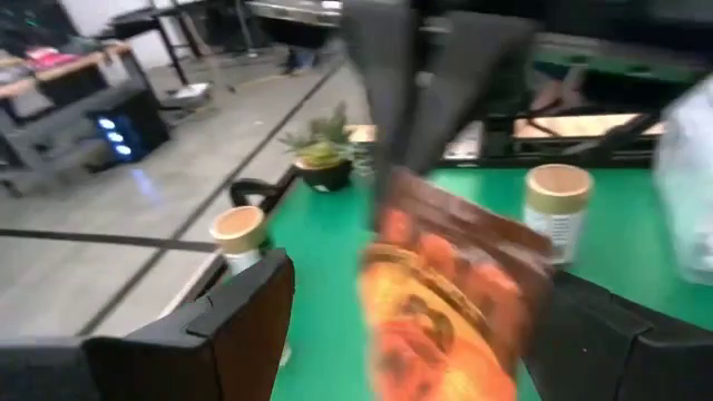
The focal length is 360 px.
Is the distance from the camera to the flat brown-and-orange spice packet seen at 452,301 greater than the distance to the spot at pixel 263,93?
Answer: no
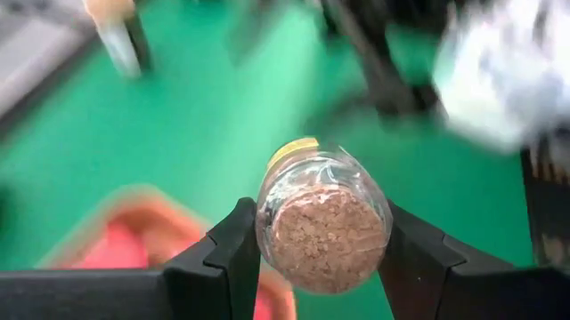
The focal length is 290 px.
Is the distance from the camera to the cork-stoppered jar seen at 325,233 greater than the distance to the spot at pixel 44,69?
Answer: no
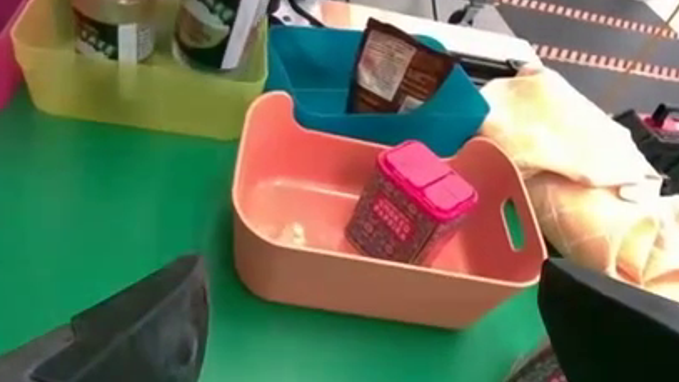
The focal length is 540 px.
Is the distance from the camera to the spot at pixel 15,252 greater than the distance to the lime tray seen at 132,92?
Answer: no
